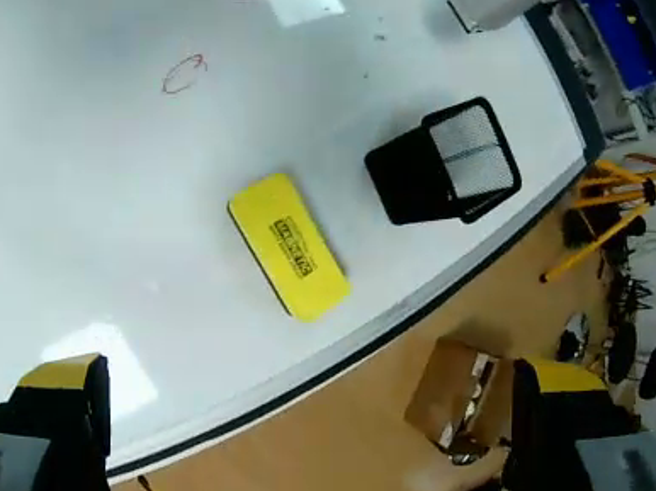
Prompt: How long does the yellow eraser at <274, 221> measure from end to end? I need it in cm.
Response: 10.9 centimetres end to end.

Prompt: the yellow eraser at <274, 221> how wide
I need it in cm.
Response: Something like 4.9 centimetres.

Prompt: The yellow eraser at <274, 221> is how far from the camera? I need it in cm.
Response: 25.9 centimetres.

